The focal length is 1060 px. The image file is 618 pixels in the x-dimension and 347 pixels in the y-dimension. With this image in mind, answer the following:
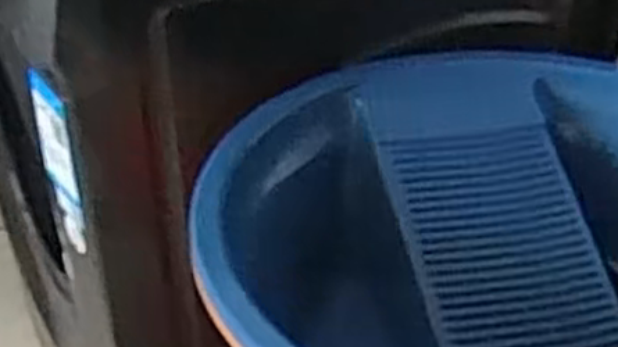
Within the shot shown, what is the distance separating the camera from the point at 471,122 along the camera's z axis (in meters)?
0.908

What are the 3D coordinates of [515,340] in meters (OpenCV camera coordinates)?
(0.159, 0.129, 0.811)

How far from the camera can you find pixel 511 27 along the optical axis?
1.011 metres

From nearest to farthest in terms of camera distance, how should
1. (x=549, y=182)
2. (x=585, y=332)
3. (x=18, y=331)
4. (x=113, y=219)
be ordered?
1. (x=585, y=332)
2. (x=549, y=182)
3. (x=113, y=219)
4. (x=18, y=331)

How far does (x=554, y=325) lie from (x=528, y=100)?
0.211m

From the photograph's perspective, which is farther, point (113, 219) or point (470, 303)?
point (113, 219)

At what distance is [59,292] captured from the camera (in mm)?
1278

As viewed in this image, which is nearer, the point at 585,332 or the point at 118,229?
the point at 585,332

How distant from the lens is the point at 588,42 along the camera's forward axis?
3.435 ft

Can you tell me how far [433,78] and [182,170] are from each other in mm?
249

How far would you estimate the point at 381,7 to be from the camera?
3.071 ft

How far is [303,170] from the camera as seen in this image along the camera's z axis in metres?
0.848

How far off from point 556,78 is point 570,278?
0.192 meters

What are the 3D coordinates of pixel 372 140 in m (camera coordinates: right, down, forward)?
(0.053, -0.027, 0.877)

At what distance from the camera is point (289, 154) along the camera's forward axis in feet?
2.753

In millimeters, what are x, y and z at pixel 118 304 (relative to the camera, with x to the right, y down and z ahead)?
(-193, 133, 1064)

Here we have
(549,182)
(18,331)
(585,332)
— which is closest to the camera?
(585,332)

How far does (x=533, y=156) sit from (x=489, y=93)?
0.220 ft

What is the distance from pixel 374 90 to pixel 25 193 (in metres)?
0.645

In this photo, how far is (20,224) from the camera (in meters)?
1.400

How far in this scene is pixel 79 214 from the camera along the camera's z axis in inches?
36.56

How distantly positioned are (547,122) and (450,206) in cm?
12.8
